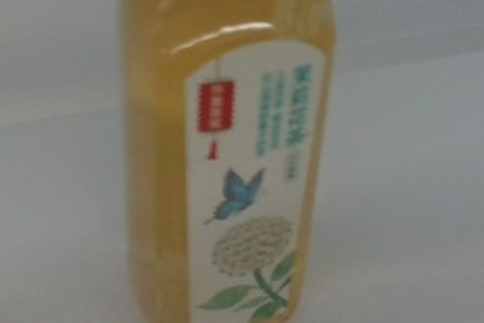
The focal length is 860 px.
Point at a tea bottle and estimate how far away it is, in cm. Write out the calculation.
Position in the image: (226, 98)
Opposite edges: (123, 58), (331, 58)
Size in pixels = 331 − 123 = 208 px
Real size ≈ 6.3 cm
Distance = focal length × real size / size in pixels = 860 × 6.3 / 208 = 26.0 cm
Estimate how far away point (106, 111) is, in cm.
44.1
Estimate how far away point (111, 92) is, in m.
0.484
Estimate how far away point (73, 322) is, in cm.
32.7
